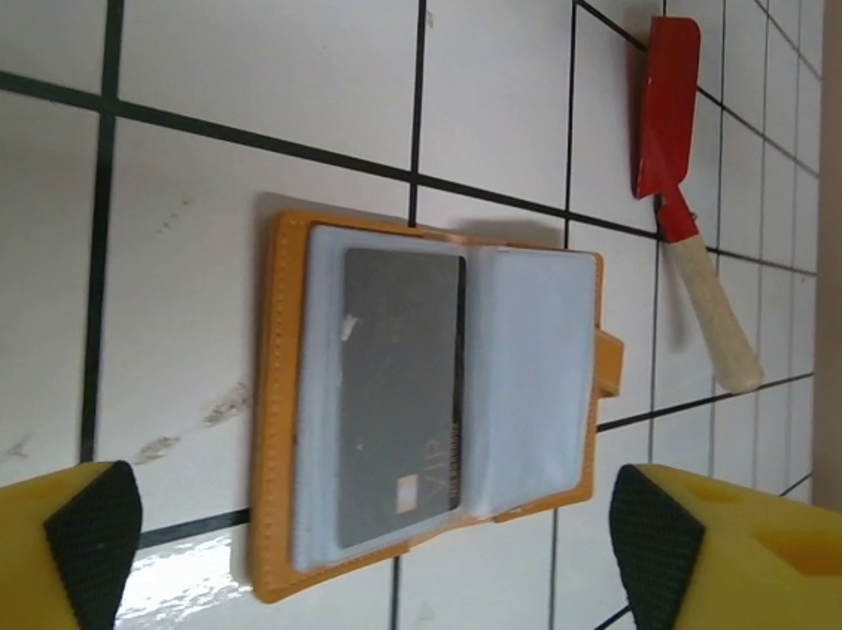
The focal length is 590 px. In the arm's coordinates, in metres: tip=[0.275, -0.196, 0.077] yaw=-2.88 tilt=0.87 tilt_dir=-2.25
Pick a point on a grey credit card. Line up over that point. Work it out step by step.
Grey credit card: at (404, 298)
Where the gripper would land: (178, 418)
Offset right in the picture ≈ 0.068 m
Offset up in the picture ≈ 0.028 m
Picture right, in the arm's axes = (cos(yaw), sin(yaw)) = (cos(-2.88), sin(-2.88)) = (-0.966, -0.259)
Picture up, in the arm's axes = (-sin(yaw), cos(yaw)) = (0.259, -0.966)
Move = offset right · picture right + offset up · picture up = 0.068 · (-0.966, -0.259) + 0.028 · (0.259, -0.966) = (-0.058, -0.045) m
Target = tip + move = (0.275, -0.196) + (-0.058, -0.045) = (0.217, -0.241) m
Length of the move = √((-0.058)² + (-0.045)²) = 0.073 m
Lined up to begin with (within 0.02 m)? 0.073 ≥ 0.02, so no
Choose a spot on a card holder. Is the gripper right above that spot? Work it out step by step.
Card holder: at (464, 425)
Where the gripper would land: (178, 418)
Offset right in the picture ≈ 0.097 m
Offset up in the picture ≈ -0.016 m
Picture right, in the arm's axes = (cos(yaw), sin(yaw)) = (cos(-2.88), sin(-2.88)) = (-0.966, -0.259)
Picture up, in the arm's axes = (-sin(yaw), cos(yaw)) = (0.259, -0.966)
Move = offset right · picture right + offset up · picture up = 0.097 · (-0.966, -0.259) + (-0.016) · (0.259, -0.966) = (-0.098, -0.010) m
Target = tip + move = (0.275, -0.196) + (-0.098, -0.010) = (0.177, -0.206) m
Length of the move = √((-0.098)² + (-0.010)²) = 0.099 m
Lined up (within 0.02 m)? 0.099 ≥ 0.02, so no
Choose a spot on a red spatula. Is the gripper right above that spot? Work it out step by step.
Red spatula: at (665, 102)
Where the gripper would land: (178, 418)
Offset right in the picture ≈ 0.260 m
Offset up in the picture ≈ 0.128 m
Picture right, in the arm's axes = (cos(yaw), sin(yaw)) = (cos(-2.88), sin(-2.88)) = (-0.966, -0.259)
Picture up, in the arm's axes = (-sin(yaw), cos(yaw)) = (0.259, -0.966)
Move = offset right · picture right + offset up · picture up = 0.260 · (-0.966, -0.259) + 0.128 · (0.259, -0.966) = (-0.218, -0.191) m
Target = tip + move = (0.275, -0.196) + (-0.218, -0.191) = (0.057, -0.387) m
Length of the move = √((-0.218)² + (-0.191)²) = 0.290 m
Lined up (within 0.02 m)? 0.290 ≥ 0.02, so no
